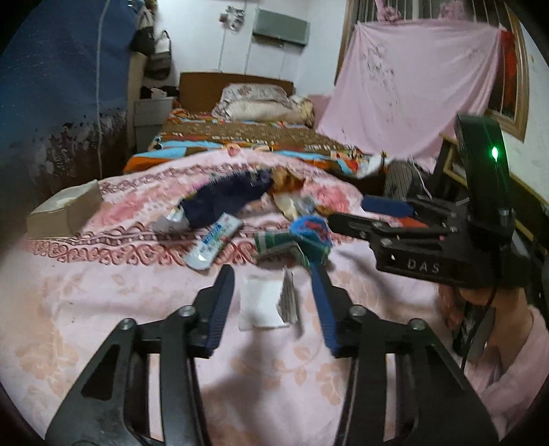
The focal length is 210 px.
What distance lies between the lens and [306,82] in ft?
7.031

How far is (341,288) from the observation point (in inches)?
3.69

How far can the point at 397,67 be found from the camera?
3.293 feet

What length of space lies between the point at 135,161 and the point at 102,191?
1.025ft

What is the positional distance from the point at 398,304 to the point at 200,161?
347 millimetres

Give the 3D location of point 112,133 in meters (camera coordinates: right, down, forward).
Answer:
(-1.067, -0.576, 1.039)

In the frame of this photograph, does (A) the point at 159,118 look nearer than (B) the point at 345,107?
No

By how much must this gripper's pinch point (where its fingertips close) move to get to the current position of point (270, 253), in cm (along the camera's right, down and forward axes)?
(0.0, -0.7, 4.0)

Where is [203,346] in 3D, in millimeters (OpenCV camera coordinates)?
(-24, 46, 63)

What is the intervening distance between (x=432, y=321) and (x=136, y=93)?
8.108ft

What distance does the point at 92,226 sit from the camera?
186 millimetres

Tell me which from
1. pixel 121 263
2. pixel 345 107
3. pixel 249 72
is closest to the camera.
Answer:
pixel 121 263

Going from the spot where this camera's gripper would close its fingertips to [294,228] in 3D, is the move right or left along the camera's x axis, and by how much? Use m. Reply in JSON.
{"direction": "right", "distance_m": 0.020}

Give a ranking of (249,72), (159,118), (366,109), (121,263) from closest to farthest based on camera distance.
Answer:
(121,263) → (366,109) → (159,118) → (249,72)

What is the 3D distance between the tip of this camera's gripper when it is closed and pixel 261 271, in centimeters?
3.9

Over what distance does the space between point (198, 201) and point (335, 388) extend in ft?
0.644

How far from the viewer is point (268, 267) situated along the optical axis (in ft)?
0.567

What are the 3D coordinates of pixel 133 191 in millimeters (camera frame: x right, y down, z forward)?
(-208, -41, 269)

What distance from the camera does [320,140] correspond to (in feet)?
4.771

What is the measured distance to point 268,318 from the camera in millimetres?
130

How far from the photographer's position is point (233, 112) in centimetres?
179.7

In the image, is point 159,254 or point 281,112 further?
point 281,112

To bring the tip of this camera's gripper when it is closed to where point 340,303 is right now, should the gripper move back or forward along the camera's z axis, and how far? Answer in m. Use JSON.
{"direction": "back", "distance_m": 0.047}

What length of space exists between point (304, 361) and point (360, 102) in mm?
1800

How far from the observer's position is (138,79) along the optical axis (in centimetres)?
148.9

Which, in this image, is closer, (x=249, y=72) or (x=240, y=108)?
(x=240, y=108)

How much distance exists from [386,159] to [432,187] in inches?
12.16
